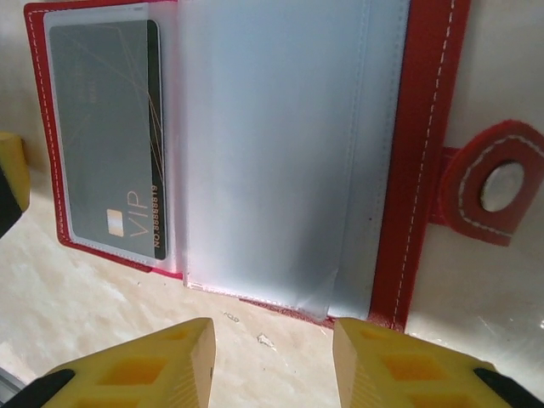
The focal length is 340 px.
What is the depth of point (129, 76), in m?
0.12
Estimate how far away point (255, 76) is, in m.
0.11
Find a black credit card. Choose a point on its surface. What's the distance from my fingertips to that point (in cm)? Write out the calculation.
Where the fingertips would meet: pixel (274, 334), depth ≈ 9.3 cm
Black credit card: pixel (104, 63), depth ≈ 12.7 cm
Ahead = object depth - fingertip depth = 12.7 - 9.3 = 3.4 cm
Right of the fingertips ≈ -6.5 cm
Down from the fingertips ≈ -9.1 cm
Total distance = √(ahead² + right² + down²) = √(3.4² + (-6.5)² + (-9.1)²) = 11.7 cm
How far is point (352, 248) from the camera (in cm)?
10.7
